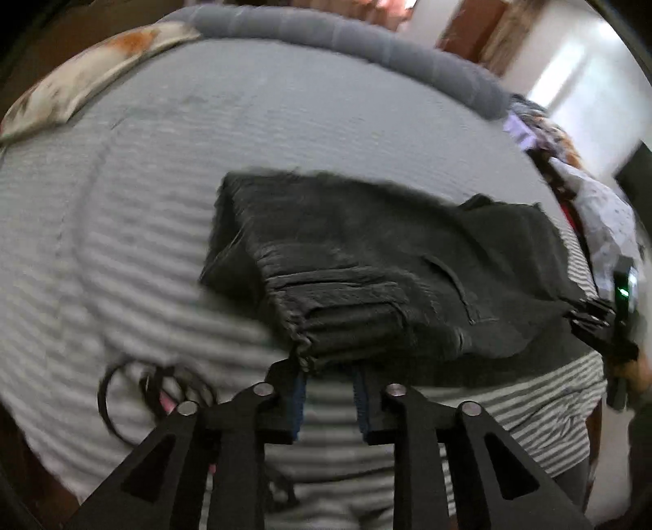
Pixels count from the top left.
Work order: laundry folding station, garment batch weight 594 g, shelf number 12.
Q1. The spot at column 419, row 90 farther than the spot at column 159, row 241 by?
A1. Close to 0.439 m.

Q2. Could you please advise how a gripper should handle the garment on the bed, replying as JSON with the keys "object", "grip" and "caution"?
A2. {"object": "garment", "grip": "pinch a thick folded edge firmly between both fingers", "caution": "lift slowly so the fabric does not slip or drag the sheet"}

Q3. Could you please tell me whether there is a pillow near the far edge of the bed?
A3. Yes, there is a pillow at the far left of the bed.

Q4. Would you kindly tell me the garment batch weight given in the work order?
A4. The garment batch weight is 594 g.

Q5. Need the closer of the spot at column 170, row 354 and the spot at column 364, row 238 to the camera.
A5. I'd say the spot at column 170, row 354.

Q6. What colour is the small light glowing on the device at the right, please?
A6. The small light is green.

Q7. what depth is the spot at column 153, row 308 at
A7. Around 0.149 m.

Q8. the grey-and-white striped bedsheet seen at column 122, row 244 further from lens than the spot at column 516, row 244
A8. No

